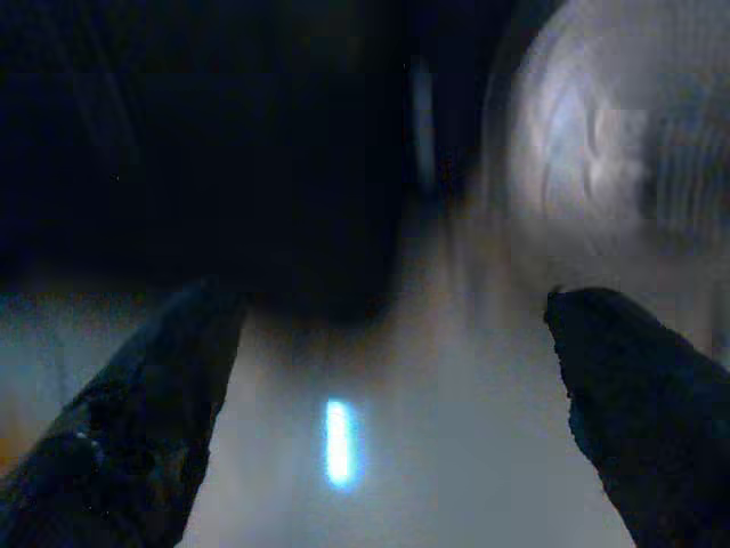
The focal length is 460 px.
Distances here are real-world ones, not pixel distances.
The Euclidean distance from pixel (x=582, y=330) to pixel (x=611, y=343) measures 9 millimeters.
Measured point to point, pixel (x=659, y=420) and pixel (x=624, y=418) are 8 millimeters apart.
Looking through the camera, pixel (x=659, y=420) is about 66 millimeters away.
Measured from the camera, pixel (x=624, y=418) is 73 millimeters away.
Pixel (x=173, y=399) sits 68 millimeters from the camera.
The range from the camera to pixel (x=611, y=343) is 77 millimeters.
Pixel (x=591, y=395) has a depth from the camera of 82 millimeters.
